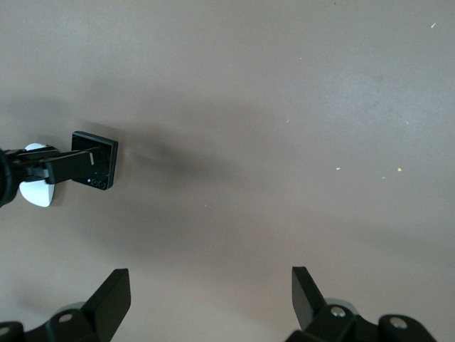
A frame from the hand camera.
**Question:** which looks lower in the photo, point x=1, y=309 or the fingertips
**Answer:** Point x=1, y=309

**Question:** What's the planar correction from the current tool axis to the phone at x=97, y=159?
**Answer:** Left 0.196 m / up 0.047 m

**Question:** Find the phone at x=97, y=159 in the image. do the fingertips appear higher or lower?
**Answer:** Lower

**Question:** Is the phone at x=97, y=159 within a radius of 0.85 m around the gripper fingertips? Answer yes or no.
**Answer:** Yes

